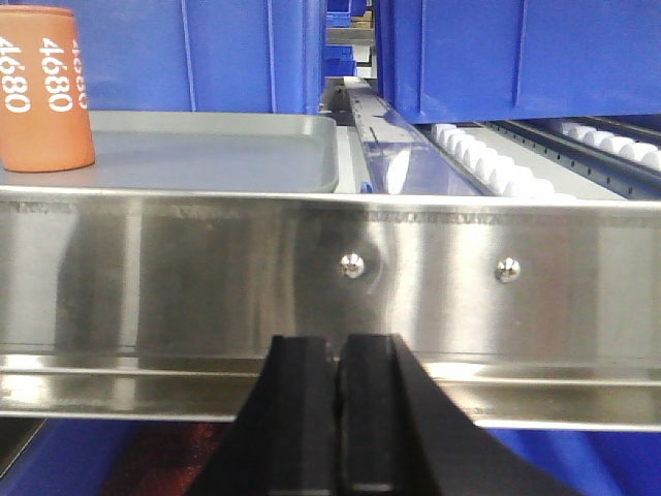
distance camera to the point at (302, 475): 7 centimetres.
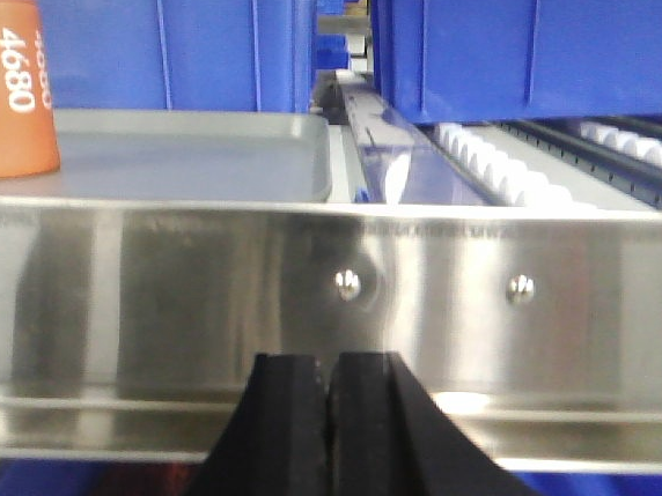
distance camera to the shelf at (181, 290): 19 centimetres.
